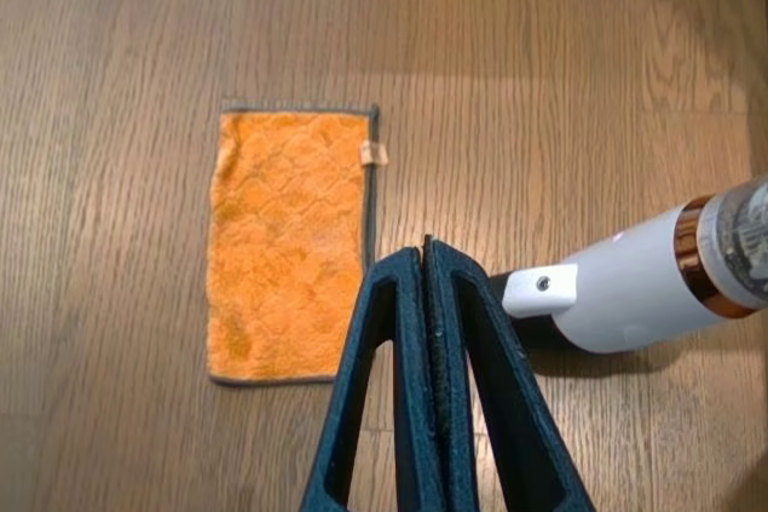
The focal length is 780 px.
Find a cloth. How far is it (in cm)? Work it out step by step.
Location: (288, 243)
Edges: (286, 382), (302, 110)
Apparent span = √((302 − 286)² + (382 − 110)²) = 272 px
Physical span ≈ 24.6 cm
Distance = focal length × physical span / apparent span = 780 × 24.6 / 272 = 70.5 cm
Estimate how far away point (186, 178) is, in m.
0.694
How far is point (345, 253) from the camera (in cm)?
66.7
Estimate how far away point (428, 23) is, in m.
0.723
